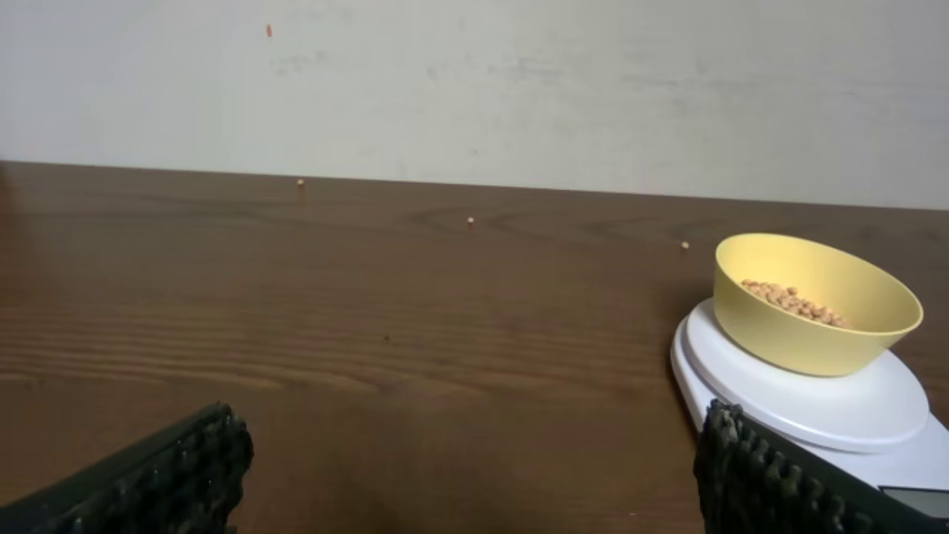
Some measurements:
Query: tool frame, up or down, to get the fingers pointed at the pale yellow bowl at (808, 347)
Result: down
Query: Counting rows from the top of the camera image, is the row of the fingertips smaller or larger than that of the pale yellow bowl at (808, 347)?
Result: larger
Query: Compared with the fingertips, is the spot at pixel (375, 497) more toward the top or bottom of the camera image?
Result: bottom
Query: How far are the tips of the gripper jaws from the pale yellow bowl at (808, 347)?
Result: 27.1 cm
